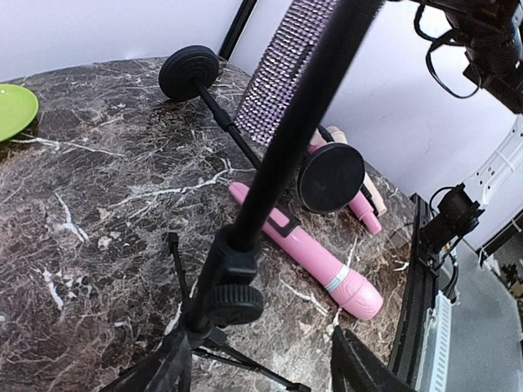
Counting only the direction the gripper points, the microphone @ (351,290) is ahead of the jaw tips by 16cm.
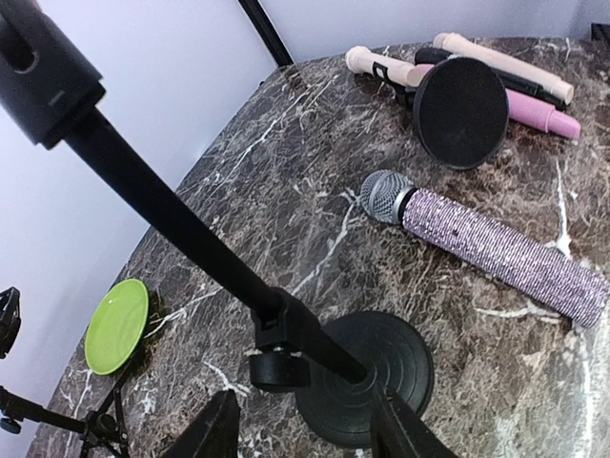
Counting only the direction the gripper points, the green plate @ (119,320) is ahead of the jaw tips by 27cm.
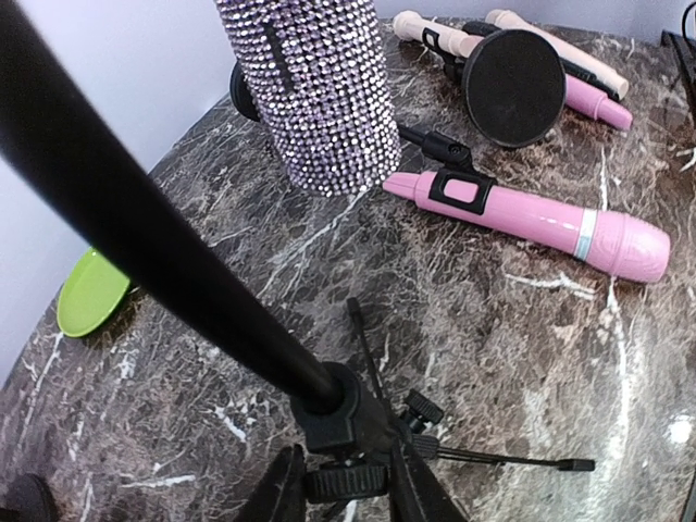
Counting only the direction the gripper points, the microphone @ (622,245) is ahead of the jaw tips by 12cm.
